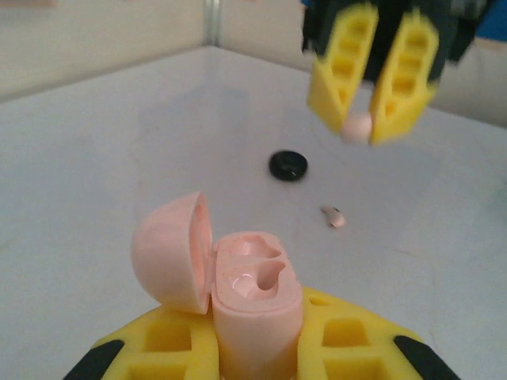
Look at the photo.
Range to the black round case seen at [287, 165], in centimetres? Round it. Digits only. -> 37
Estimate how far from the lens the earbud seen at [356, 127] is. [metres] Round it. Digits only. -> 0.15
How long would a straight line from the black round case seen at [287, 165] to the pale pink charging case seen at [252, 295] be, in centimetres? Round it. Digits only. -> 31
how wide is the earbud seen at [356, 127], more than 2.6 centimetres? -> No.
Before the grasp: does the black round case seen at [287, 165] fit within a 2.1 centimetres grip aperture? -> No.
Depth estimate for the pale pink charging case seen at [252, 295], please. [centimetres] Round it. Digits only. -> 7
